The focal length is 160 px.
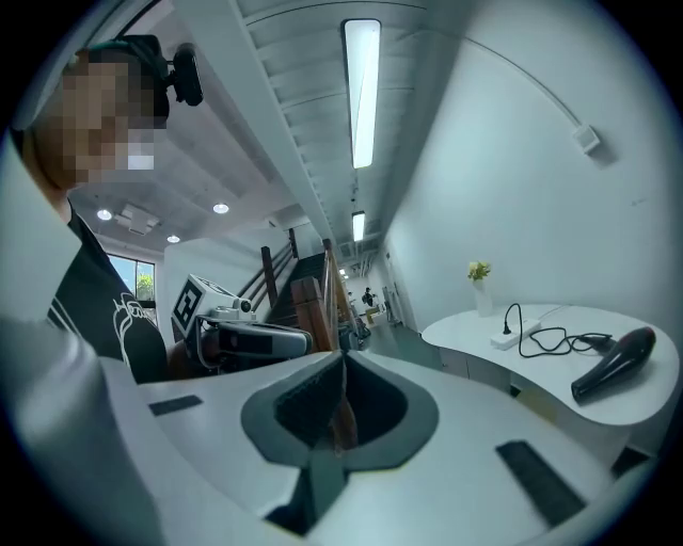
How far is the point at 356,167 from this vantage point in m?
1.352

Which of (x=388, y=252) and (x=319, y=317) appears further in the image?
(x=388, y=252)

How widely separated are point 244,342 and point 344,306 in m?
2.882

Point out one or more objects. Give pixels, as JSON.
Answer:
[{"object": "dryer", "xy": [613, 365]}]

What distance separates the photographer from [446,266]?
1464 millimetres

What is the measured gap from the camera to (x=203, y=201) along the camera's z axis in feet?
6.705

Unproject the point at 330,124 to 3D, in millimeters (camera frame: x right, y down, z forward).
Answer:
(-126, -1337, 1139)

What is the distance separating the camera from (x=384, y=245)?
3890 millimetres

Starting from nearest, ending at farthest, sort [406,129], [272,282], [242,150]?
[406,129] < [242,150] < [272,282]

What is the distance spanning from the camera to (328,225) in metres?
2.755

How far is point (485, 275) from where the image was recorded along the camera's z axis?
28.74 inches

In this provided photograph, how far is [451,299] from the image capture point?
1.490m

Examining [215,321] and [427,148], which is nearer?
[215,321]

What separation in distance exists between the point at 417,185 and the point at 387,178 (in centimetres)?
76.7

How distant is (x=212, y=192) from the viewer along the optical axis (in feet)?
6.540

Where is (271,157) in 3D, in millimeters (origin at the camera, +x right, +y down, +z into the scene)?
(-622, -986, 1133)

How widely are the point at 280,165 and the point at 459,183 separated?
1.495 m

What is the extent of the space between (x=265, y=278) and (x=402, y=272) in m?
2.799
